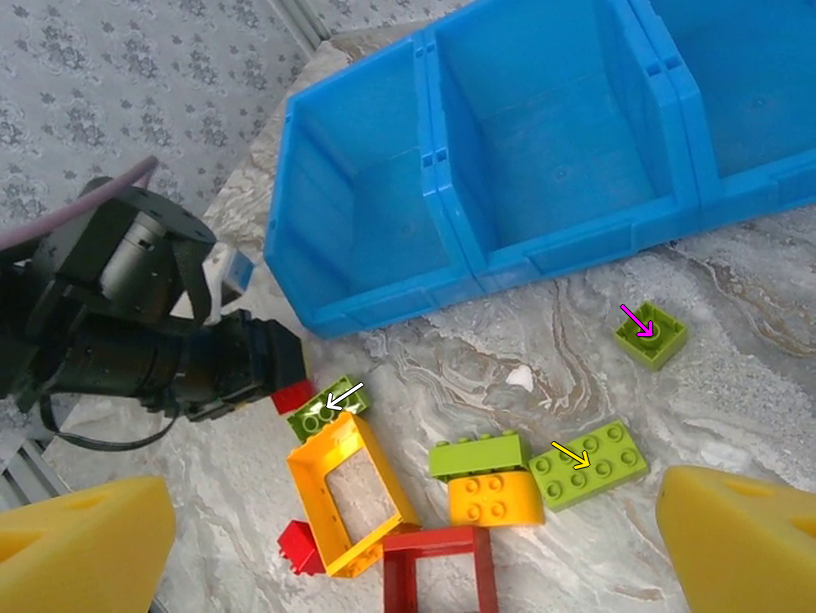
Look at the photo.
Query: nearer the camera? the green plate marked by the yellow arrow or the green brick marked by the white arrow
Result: The green plate
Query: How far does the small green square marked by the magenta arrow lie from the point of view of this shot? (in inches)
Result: 12.8 in
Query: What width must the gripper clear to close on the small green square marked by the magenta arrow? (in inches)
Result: 1.4 in
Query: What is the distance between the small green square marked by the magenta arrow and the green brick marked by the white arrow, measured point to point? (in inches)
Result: 9.7 in
